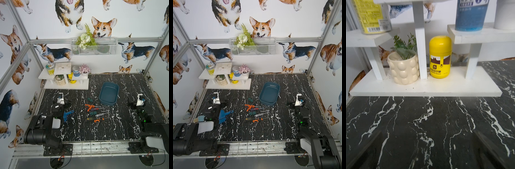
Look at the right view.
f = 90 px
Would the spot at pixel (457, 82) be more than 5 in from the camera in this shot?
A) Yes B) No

A)

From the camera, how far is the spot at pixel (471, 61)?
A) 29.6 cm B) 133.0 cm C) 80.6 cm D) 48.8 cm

A)

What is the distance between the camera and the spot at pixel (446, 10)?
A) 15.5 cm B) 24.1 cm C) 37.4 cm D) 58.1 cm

C)

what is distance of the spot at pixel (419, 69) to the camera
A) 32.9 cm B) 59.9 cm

A)

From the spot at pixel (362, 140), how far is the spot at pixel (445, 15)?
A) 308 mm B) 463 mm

B)

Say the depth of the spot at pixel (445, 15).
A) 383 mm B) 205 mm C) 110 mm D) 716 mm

A)

